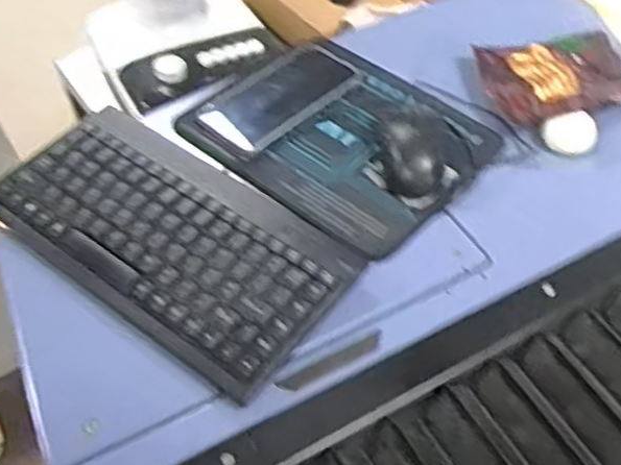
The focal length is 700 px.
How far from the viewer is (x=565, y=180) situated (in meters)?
0.633

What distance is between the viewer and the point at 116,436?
46.7 cm

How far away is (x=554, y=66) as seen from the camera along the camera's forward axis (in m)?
0.723

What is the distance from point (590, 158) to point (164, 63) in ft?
2.137

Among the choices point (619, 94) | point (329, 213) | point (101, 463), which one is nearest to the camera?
point (101, 463)

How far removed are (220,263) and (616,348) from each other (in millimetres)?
309

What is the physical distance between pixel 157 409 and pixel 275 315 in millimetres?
102

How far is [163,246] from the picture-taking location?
53.9cm

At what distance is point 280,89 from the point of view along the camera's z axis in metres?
0.691

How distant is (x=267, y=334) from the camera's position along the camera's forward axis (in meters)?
0.494

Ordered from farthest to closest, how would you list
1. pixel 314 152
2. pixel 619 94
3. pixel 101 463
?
pixel 619 94
pixel 314 152
pixel 101 463

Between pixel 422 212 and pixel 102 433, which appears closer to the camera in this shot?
pixel 102 433

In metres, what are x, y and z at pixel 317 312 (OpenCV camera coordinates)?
(0.005, 0.058, 0.505)

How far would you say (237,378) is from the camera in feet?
1.576

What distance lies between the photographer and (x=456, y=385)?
0.498m

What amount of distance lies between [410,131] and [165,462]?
35.0 centimetres

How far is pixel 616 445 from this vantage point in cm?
48.0

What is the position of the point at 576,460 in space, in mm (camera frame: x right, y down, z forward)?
(183, 157, 476)

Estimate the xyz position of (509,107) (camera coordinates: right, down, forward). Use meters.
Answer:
(0.203, -0.127, 0.705)

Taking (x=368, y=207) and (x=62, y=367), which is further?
(x=368, y=207)

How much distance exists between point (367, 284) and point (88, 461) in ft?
0.761

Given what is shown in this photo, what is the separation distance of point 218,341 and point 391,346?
0.417 ft
